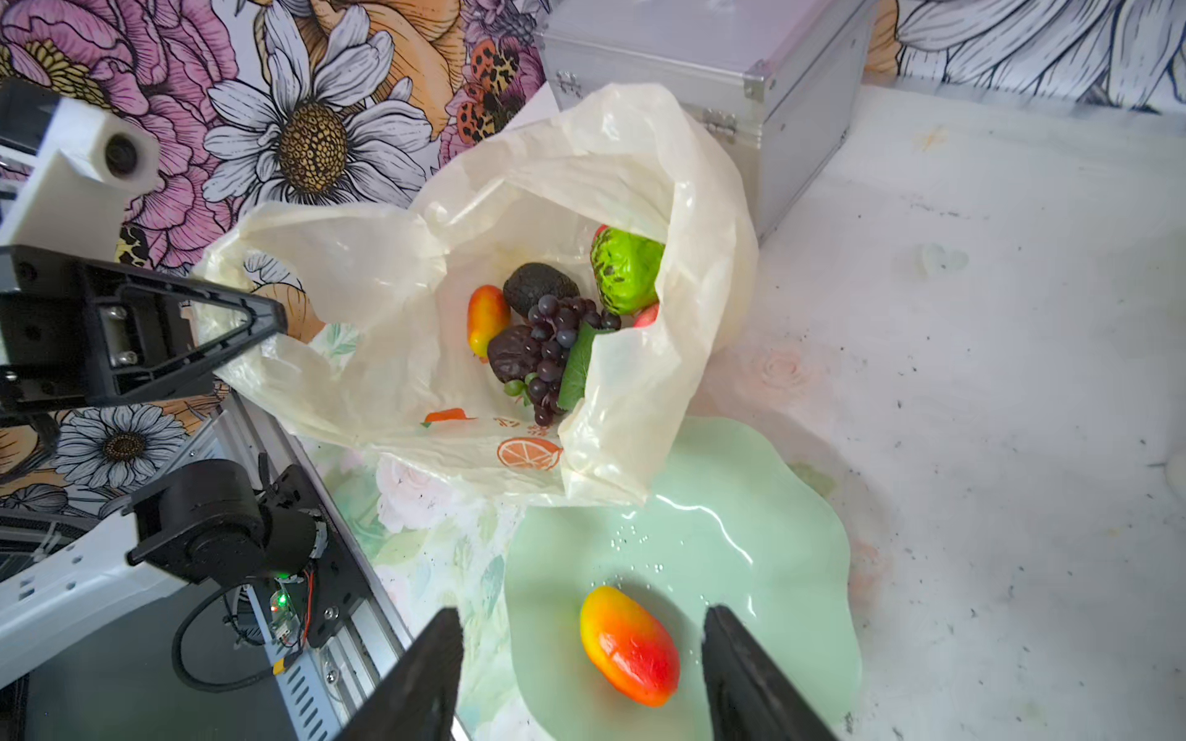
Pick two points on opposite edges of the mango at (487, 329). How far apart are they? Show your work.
Actual span: about 8.0 cm
Edge pixels: (486, 363), (490, 285)
Span in pixels = sqrt((490 - 486)^2 + (363 - 285)^2) = 78 px
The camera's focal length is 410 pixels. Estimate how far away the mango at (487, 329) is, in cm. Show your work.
Distance = focal length * actual span / span in pixels = 410 * 8.0 / 78 = 42.1 cm
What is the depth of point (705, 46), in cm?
31.1
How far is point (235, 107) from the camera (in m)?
0.48
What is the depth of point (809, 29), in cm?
28.5
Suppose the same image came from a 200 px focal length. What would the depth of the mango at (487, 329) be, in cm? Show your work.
Distance = focal length * actual span / span in pixels = 200 * 8.0 / 78 = 20.5 cm
